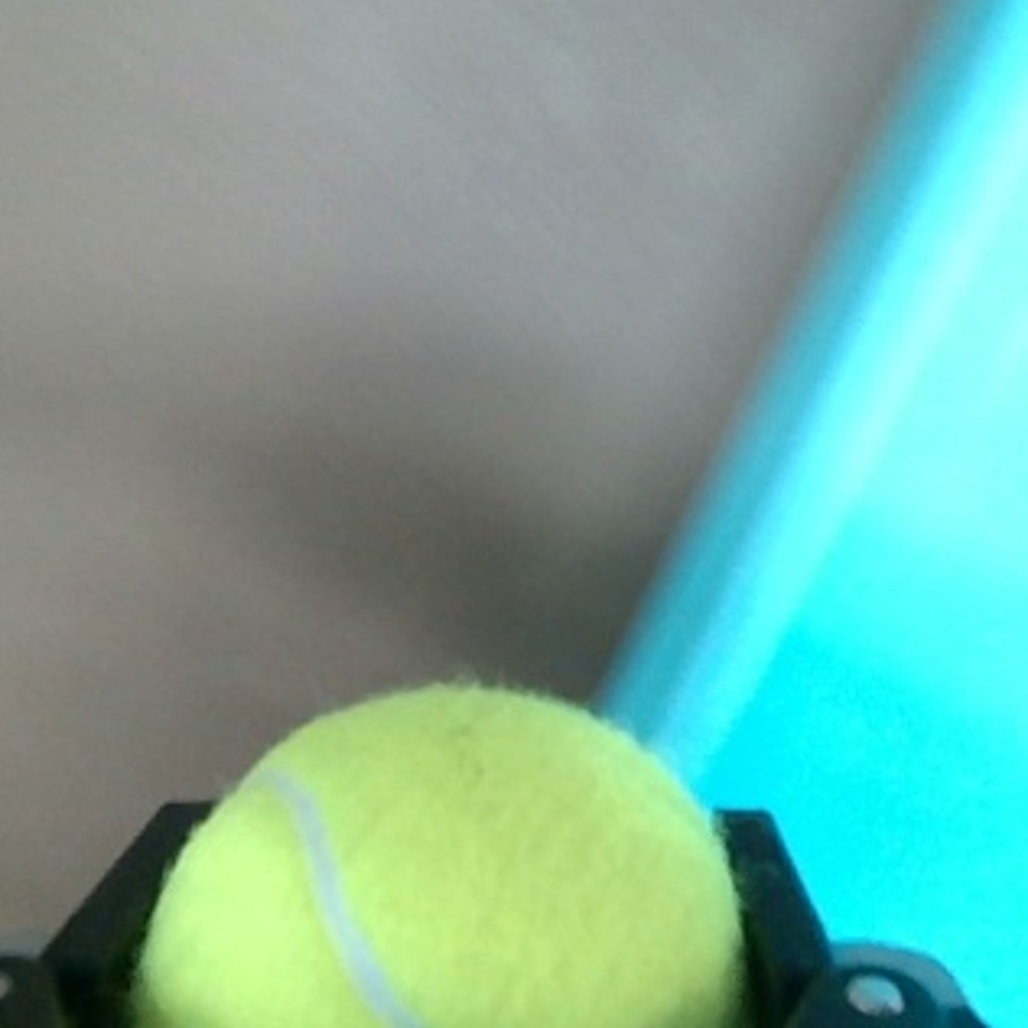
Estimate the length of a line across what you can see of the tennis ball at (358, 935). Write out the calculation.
True span ≈ 5.9 cm
Endpoints: (148, 935), (740, 935)
Span in the image = 740 - 148 = 592 px
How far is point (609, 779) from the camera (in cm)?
13.5
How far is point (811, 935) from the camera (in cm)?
12.4
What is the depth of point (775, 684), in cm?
30.6
